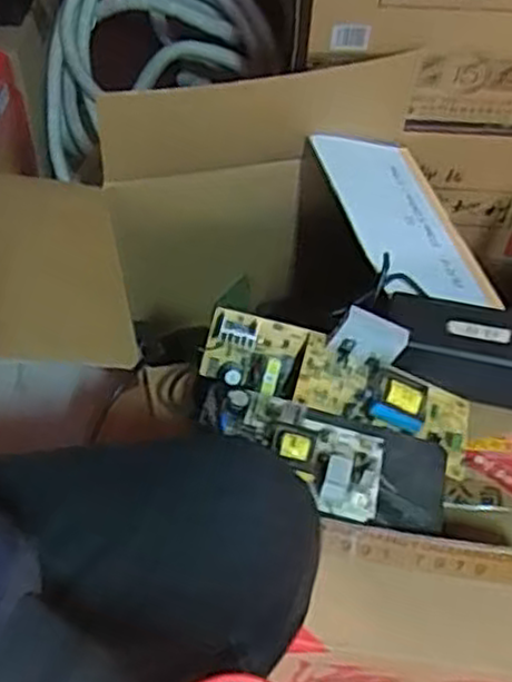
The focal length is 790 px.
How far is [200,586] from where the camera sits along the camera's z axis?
435mm

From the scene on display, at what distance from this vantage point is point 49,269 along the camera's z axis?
786 millimetres

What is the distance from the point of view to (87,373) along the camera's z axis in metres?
1.097

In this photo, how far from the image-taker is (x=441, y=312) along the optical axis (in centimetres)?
72.5

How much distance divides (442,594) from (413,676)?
114 mm

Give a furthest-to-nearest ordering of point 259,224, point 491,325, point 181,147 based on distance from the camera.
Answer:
point 259,224 > point 181,147 > point 491,325

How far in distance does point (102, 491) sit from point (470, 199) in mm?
755

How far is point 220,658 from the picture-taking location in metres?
0.462

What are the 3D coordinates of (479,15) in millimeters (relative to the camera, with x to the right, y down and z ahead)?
(233, -347, 842)

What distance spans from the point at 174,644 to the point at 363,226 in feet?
1.760

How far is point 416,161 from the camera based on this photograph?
1000 millimetres

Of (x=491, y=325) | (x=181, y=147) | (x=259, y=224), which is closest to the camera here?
(x=491, y=325)

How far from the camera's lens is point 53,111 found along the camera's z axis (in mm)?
1197

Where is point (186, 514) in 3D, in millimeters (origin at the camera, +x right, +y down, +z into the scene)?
(-40, 94, 440)

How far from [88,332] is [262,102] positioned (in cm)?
32.3

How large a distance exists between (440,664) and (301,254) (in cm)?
56.6

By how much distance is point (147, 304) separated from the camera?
3.606ft

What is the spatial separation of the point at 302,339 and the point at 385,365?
0.074 meters

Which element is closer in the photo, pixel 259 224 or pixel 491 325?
pixel 491 325

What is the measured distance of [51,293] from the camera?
779mm

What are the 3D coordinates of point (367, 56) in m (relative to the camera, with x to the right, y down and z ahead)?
(0.120, -0.315, 0.863)
